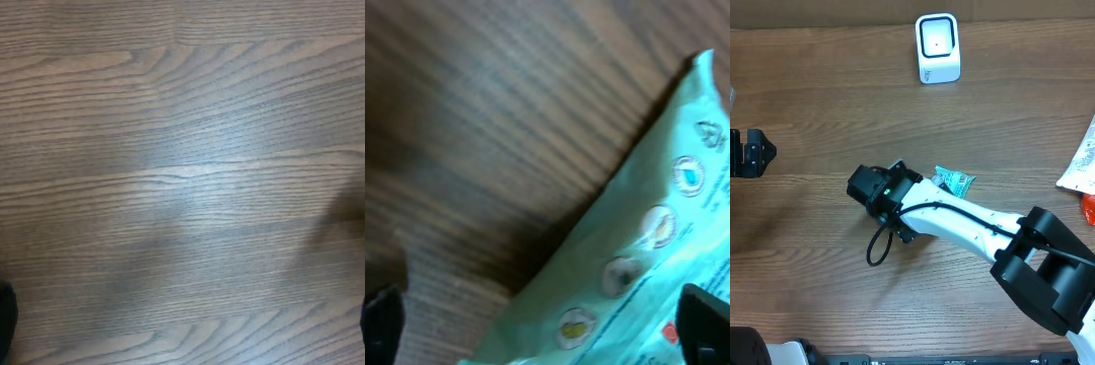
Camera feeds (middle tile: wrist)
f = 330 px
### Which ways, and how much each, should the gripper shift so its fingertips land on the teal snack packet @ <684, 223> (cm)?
right: 4.6 cm / up: 1.6 cm / forward: 1.6 cm

